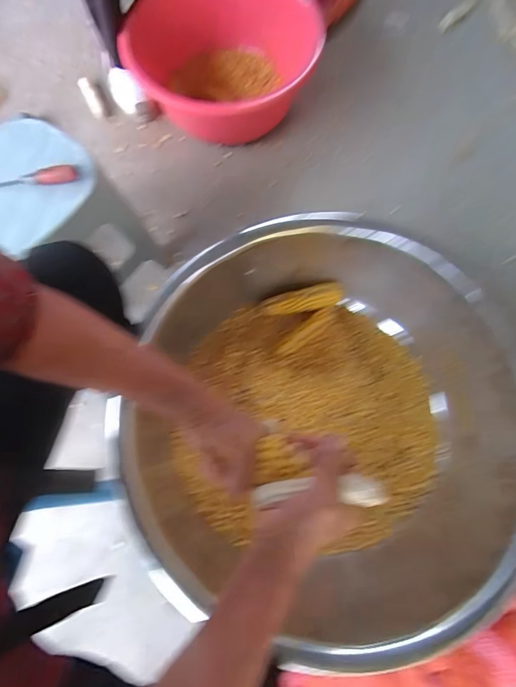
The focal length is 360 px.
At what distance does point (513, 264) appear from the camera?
87.4cm

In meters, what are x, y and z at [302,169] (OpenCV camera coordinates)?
(0.117, -0.464, 0.958)

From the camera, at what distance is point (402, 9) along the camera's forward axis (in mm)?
1060

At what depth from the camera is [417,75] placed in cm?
106.6

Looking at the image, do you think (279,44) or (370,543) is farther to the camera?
(279,44)

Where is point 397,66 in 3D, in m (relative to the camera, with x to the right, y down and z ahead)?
(0.415, -0.822, 1.068)

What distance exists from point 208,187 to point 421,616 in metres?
0.977

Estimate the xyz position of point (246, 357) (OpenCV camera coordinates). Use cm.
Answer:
(-2.6, 3.1, 77.4)

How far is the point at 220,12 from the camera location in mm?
1000

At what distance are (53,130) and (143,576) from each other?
0.844 meters

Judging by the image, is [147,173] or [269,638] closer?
[269,638]

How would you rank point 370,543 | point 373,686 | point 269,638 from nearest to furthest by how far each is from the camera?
point 269,638, point 373,686, point 370,543

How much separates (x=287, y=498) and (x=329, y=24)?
1.344 metres

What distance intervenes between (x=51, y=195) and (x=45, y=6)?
3.138 ft

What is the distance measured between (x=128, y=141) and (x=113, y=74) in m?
0.162

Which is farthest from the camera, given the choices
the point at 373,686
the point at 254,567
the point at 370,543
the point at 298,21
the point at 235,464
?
the point at 298,21

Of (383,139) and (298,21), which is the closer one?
(383,139)

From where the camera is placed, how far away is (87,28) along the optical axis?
101.2 cm

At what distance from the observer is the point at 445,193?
890 millimetres

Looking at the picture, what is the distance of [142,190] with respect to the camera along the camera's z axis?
923 mm

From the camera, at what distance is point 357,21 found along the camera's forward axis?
3.527 feet

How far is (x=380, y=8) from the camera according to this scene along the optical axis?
1074mm

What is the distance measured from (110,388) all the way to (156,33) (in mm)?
1257
